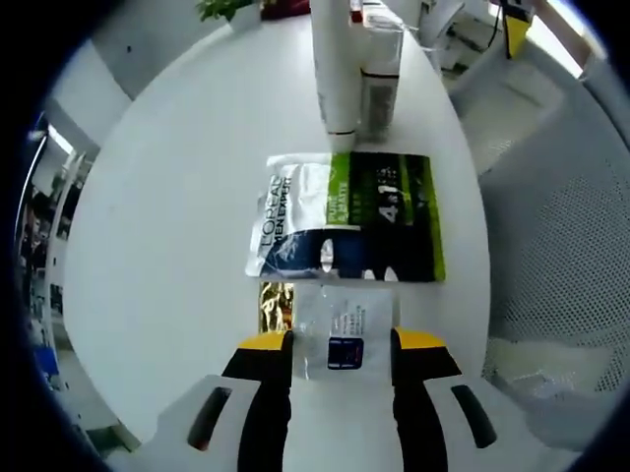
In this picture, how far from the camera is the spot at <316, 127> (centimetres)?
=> 20.1 centimeters.
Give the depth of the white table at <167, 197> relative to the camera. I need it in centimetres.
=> 19.9 centimeters.
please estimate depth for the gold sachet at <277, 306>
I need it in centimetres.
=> 15.4 centimeters.
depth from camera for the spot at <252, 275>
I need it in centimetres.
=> 16.1 centimeters.
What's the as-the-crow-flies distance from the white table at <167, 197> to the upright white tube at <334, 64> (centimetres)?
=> 24.3 centimeters.
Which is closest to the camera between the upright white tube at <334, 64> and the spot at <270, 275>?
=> The upright white tube at <334, 64>.
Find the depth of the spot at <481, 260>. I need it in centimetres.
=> 15.0 centimeters.
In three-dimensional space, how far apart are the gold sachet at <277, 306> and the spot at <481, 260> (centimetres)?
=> 17.7 centimeters.
